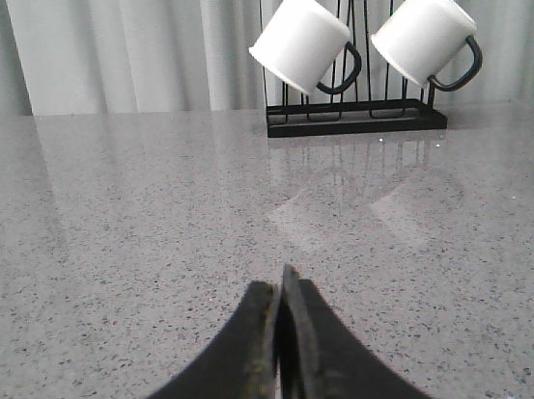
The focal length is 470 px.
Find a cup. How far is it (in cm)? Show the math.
Position in the image: (302, 39)
Edges: (271, 19), (353, 81)
Size in the image = √((353 − 271)² + (81 − 19)²) = 103 px
Actual size ≈ 12.2 cm
Distance = focal length × actual size / size in the image = 470 × 12.2 / 103 = 55.7 cm
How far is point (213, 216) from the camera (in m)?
0.382
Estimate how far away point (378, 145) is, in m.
0.546
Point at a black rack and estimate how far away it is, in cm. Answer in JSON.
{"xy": [367, 113], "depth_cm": 68.2}
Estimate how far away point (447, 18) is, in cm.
51.3
